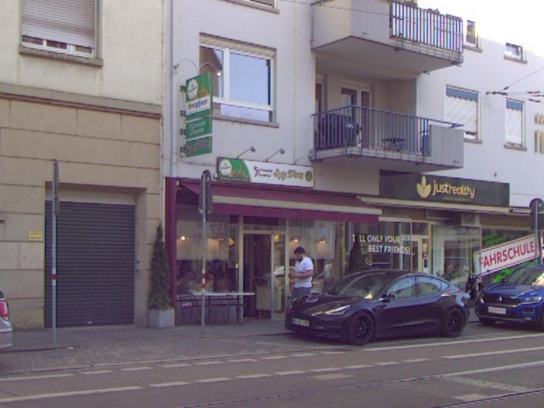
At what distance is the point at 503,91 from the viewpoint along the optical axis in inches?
986

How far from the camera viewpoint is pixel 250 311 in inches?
759

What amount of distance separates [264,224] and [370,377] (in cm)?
1377

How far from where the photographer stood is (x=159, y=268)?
52.6 feet

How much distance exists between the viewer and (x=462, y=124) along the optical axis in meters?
23.8

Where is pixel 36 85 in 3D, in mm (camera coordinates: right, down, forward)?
(-4762, -2286, 14611)

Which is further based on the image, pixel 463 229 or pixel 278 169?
pixel 463 229

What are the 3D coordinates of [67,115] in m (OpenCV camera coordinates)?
(-4.27, -1.78, 15.13)

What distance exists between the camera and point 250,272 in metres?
20.4

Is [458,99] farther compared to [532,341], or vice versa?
[458,99]

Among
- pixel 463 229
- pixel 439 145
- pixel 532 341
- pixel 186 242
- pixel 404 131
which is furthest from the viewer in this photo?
pixel 463 229

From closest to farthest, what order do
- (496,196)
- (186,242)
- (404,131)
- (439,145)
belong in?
(186,242) → (439,145) → (404,131) → (496,196)

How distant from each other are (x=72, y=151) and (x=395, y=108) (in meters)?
10.9

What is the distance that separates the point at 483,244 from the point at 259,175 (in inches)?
449

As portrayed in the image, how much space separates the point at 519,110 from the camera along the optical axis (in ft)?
84.1

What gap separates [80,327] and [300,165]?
731 centimetres

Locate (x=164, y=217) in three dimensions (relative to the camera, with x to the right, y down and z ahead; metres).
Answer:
(-2.46, 0.30, 16.65)

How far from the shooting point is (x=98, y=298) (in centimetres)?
1580

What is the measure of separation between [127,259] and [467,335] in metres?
7.40

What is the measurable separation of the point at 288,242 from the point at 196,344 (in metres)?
7.25

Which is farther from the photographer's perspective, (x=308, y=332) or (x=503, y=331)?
(x=503, y=331)

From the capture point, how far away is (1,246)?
14.1 meters

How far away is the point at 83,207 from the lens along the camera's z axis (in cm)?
1568
